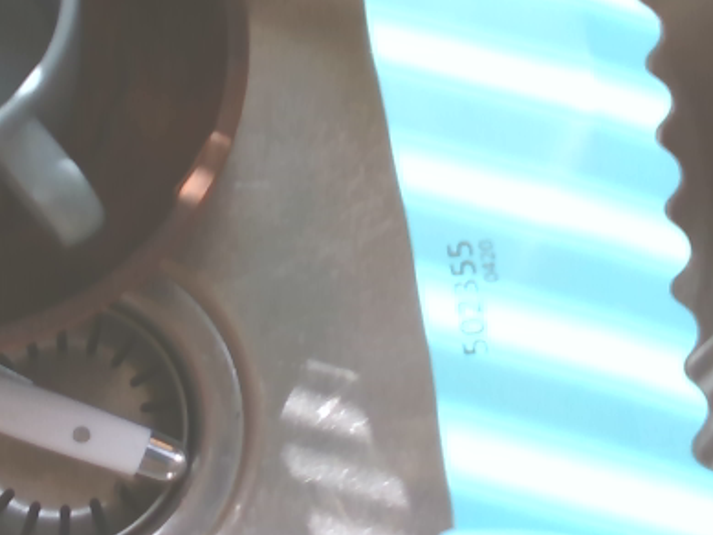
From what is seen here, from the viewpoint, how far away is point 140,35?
12.71 inches

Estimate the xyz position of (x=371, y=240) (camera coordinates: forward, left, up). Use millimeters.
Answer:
(344, -5, 8)

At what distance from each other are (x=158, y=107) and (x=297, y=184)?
5.1 cm

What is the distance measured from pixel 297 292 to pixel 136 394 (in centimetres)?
5.8

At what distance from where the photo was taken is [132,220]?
0.30 m

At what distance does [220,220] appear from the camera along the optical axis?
338mm

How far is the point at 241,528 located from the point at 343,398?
0.05m

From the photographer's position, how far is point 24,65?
329mm

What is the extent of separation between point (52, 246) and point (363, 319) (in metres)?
0.10

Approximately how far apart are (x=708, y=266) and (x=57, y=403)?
0.656 ft

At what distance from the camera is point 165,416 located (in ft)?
1.09

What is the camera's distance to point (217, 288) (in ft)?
1.10

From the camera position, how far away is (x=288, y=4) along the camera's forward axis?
1.145 feet

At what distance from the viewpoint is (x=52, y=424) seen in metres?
0.32

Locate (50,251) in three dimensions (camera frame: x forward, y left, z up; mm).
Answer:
(311, 87, 4)

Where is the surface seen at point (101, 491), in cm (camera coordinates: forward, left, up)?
(34.0, 7.8, -6.9)

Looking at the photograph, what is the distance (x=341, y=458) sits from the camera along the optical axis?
0.33m

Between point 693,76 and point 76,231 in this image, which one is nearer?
point 76,231

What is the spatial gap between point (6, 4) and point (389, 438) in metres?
0.17
